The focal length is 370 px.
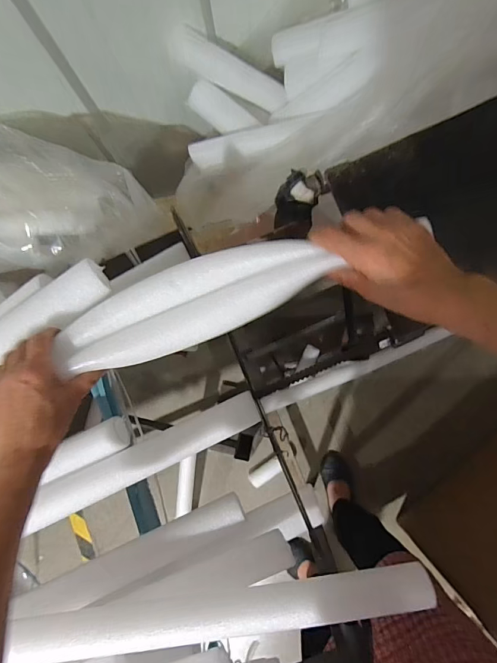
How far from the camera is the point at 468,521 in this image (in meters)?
0.823

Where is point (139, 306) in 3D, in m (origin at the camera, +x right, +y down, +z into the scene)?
(-0.109, -0.024, 0.374)

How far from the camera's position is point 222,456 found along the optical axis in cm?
117.4

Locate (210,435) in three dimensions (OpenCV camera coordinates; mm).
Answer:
(-49, 134, 477)

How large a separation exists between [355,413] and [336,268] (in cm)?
91.1

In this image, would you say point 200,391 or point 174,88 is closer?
point 174,88

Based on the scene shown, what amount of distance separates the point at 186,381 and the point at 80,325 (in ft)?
2.785

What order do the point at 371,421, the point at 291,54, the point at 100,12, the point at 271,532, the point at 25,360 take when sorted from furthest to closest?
the point at 371,421 > the point at 291,54 > the point at 100,12 > the point at 271,532 > the point at 25,360

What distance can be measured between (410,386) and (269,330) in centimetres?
48.1

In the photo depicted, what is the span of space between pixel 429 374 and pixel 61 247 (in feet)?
3.563

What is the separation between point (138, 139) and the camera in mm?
750

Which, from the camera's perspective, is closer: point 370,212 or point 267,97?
point 370,212

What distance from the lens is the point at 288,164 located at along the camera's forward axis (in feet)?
1.870

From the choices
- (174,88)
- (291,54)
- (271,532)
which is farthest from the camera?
(174,88)

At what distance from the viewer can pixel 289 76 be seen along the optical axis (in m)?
0.630

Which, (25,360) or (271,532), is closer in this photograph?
(25,360)

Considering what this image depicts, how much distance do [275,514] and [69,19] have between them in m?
0.721

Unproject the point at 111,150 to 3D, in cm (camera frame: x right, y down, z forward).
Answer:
(-27.4, -36.0, 74.7)

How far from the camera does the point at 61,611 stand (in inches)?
16.24

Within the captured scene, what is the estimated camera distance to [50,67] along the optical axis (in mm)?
552

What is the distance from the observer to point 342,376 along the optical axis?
106.6cm

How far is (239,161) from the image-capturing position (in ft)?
2.054

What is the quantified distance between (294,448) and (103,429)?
2.676 ft
